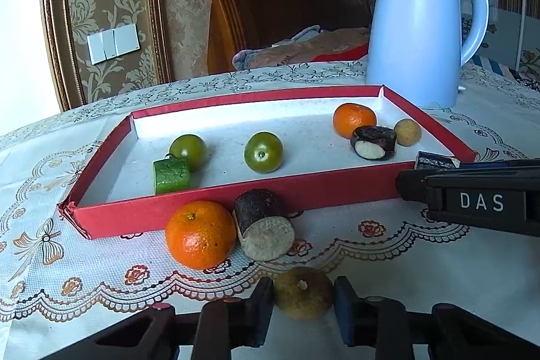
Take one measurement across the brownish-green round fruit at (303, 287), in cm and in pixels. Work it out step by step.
Real span ≈ 2.5 cm
Endpoints: (303, 266), (303, 319)
Span in the image = 319 - 266 = 53 px
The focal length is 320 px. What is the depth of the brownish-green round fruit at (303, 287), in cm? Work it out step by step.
Depth = focal length · real span / span in the image = 320 · 2.5 / 53 = 15.1 cm
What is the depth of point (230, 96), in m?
0.350
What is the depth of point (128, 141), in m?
0.317
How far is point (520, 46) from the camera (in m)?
2.475
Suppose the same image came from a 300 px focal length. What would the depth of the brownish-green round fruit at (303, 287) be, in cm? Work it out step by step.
Depth = focal length · real span / span in the image = 300 · 2.5 / 53 = 14.2 cm
